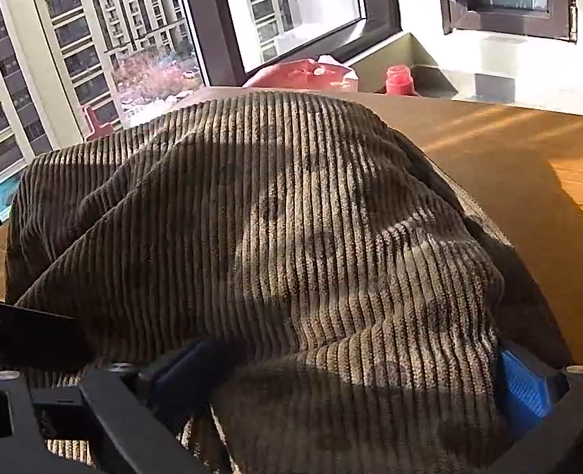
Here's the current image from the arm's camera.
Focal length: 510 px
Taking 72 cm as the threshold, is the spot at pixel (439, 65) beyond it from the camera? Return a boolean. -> true
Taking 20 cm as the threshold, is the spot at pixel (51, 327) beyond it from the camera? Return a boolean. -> false
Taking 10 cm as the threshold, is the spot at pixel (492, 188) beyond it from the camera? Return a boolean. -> true
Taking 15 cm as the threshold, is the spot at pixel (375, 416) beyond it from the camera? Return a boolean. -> false
